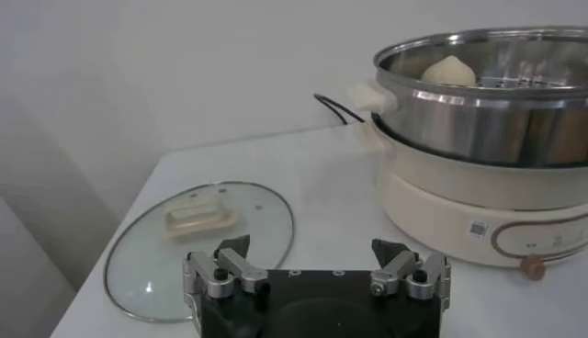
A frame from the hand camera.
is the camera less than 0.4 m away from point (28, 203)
No
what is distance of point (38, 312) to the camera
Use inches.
The estimated depth of point (38, 312) from the camera is 27.0 in.
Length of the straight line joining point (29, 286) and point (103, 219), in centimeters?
Straight-line distance, point (29, 286) to point (103, 219): 21.9 cm.
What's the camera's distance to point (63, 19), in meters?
Seen from the camera, point (63, 19) lies at a depth of 0.584 m.
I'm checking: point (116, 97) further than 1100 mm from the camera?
No
